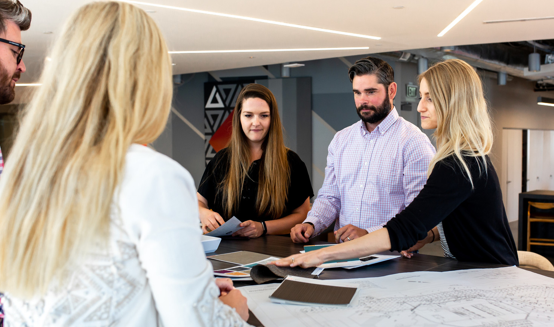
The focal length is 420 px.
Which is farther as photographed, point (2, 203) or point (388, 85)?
point (388, 85)

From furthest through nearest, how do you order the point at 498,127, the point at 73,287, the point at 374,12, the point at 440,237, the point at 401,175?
the point at 498,127, the point at 374,12, the point at 401,175, the point at 440,237, the point at 73,287

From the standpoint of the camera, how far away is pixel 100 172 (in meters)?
0.67

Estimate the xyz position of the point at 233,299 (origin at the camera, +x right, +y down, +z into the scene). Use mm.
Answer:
(-99, 307, 939)

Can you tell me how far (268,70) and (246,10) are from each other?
3.80 metres

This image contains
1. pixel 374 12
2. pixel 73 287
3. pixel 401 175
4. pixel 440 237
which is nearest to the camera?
pixel 73 287

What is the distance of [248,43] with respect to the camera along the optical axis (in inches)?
250

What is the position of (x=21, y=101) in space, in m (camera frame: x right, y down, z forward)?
(-0.64, -0.15, 1.03)

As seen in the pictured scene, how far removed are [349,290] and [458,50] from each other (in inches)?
271

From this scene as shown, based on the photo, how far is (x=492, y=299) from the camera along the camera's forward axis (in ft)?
3.82

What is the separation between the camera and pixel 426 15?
16.2 ft

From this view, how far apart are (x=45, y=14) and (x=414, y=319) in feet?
16.5

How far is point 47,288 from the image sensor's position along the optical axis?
69 centimetres

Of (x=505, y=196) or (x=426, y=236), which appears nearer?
(x=426, y=236)

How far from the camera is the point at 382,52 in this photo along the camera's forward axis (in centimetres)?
714

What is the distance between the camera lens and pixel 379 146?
99.4 inches

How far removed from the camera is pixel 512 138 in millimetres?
10067

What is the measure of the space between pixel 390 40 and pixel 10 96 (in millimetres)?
5720

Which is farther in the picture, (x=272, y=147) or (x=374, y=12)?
(x=374, y=12)

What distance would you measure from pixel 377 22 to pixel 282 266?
14.7ft

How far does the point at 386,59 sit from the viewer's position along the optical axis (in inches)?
296

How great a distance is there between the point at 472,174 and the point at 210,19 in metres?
4.19

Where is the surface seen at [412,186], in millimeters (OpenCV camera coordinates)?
(766, 128, 2349)
